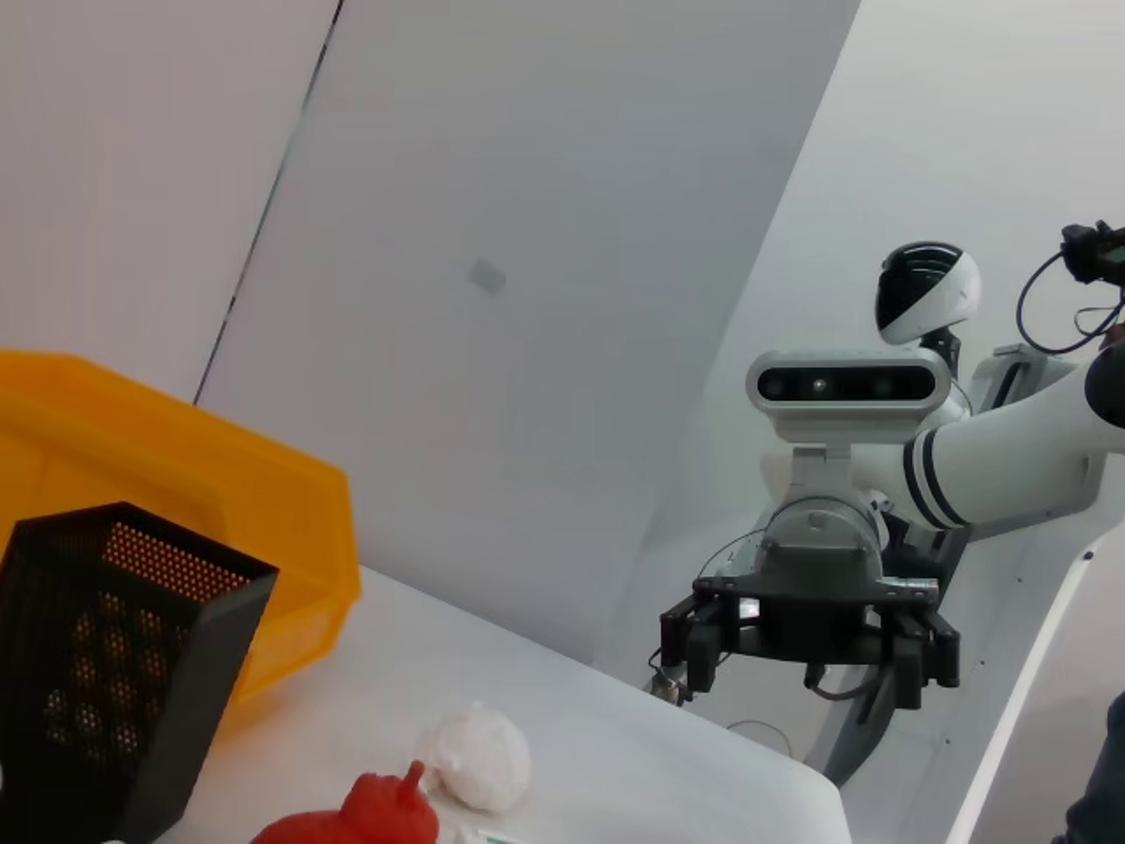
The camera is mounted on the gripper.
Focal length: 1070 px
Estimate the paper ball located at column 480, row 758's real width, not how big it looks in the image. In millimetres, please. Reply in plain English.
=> Width-wise, the paper ball located at column 480, row 758 comes in at 59 millimetres.
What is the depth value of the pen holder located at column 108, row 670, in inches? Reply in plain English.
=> Measured from the camera, the pen holder located at column 108, row 670 is 14.3 inches away.
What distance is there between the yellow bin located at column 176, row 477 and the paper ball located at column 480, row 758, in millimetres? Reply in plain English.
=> A straight line from the yellow bin located at column 176, row 477 to the paper ball located at column 480, row 758 would be 207 millimetres long.
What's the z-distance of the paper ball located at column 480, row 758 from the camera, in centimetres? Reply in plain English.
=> Relative to the camera, the paper ball located at column 480, row 758 sits at a depth of 54.3 centimetres.
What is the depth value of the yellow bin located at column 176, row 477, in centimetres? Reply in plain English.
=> Measured from the camera, the yellow bin located at column 176, row 477 is 47.2 centimetres away.
